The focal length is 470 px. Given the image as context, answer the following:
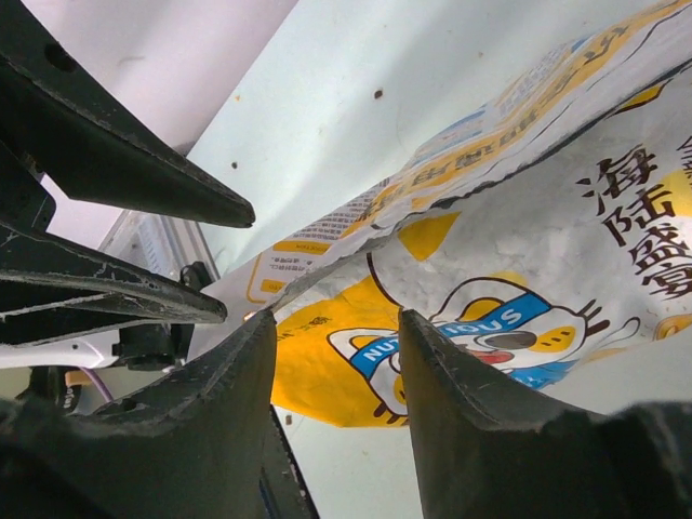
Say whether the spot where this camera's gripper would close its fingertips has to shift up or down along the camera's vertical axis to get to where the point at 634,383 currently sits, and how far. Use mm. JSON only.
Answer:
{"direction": "down", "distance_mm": 70}

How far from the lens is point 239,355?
10.2 cm

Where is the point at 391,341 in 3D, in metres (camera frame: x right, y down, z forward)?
(0.021, 0.038, 0.215)

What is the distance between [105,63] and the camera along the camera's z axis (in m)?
0.576

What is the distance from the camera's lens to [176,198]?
171 millimetres

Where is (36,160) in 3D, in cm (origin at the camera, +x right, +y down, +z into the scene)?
(-11.4, -3.6, 16.8)

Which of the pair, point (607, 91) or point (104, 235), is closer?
point (607, 91)

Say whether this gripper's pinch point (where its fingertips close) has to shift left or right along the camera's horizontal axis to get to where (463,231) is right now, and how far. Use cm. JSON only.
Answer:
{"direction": "right", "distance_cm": 4.4}

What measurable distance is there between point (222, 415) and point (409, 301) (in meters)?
0.109

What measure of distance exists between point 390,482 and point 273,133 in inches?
16.55

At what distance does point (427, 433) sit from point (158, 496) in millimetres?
60

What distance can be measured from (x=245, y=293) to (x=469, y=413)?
20.2 centimetres

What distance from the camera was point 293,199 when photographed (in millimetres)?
552

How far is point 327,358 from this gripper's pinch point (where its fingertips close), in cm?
7.9

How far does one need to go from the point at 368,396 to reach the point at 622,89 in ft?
0.581

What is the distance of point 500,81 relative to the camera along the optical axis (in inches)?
16.08

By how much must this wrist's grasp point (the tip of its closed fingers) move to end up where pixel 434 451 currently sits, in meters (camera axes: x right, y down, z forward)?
(0.021, 0.021, -0.056)

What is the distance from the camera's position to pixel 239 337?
115 millimetres

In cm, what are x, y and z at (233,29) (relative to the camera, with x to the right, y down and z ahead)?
(-15.1, -30.6, 61.4)

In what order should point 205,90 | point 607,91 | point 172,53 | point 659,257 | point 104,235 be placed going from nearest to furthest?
point 607,91, point 659,257, point 172,53, point 205,90, point 104,235

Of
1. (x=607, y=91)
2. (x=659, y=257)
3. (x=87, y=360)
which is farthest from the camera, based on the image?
(x=87, y=360)

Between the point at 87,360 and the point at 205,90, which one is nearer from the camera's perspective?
the point at 87,360

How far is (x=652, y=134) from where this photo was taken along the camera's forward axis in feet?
0.506

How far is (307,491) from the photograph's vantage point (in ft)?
1.653

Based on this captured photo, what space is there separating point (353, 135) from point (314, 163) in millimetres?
59

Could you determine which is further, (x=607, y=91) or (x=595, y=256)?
(x=595, y=256)

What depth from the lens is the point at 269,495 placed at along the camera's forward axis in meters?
0.534
